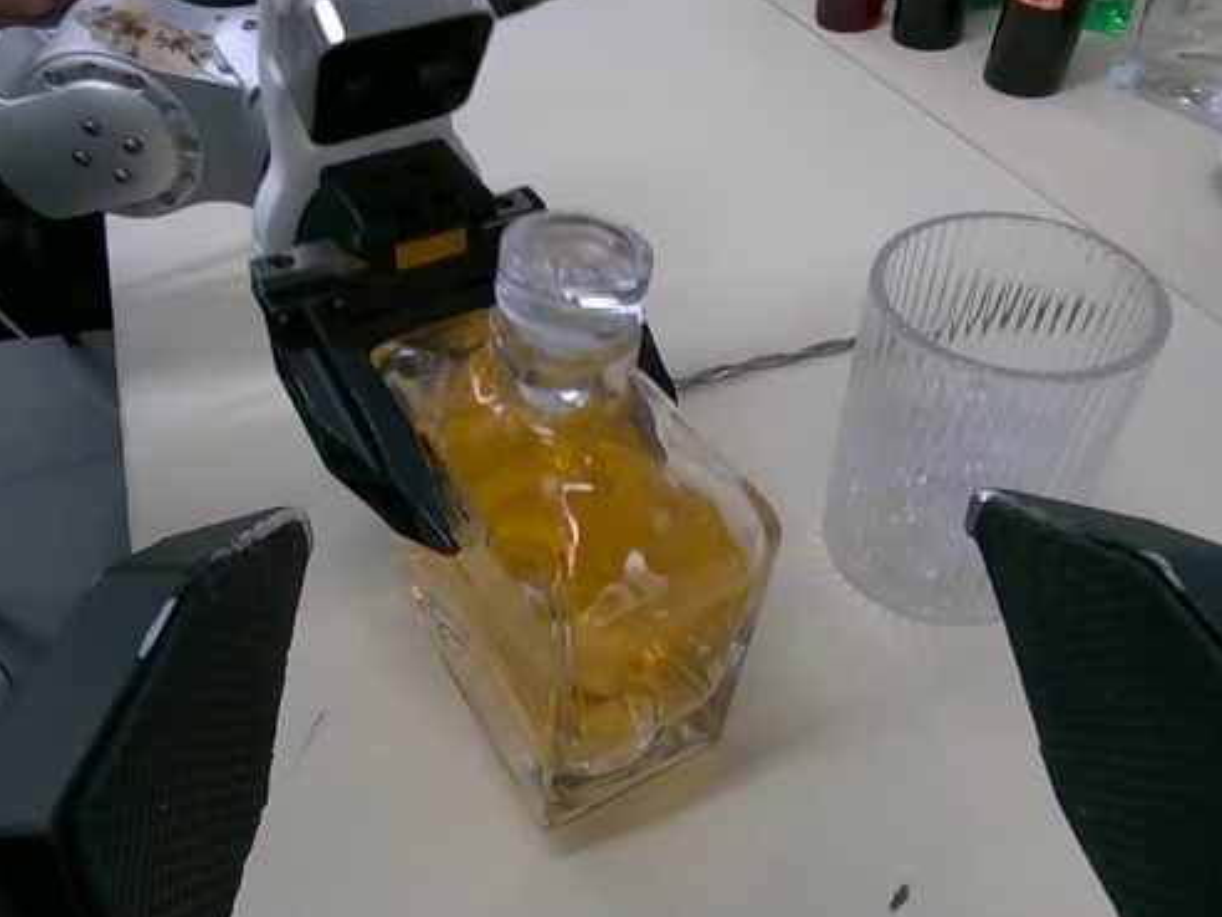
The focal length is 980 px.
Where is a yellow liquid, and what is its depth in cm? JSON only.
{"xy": [602, 565], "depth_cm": 19.4}
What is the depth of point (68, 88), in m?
0.277
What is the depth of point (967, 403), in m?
0.221
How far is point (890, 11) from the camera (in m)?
0.558
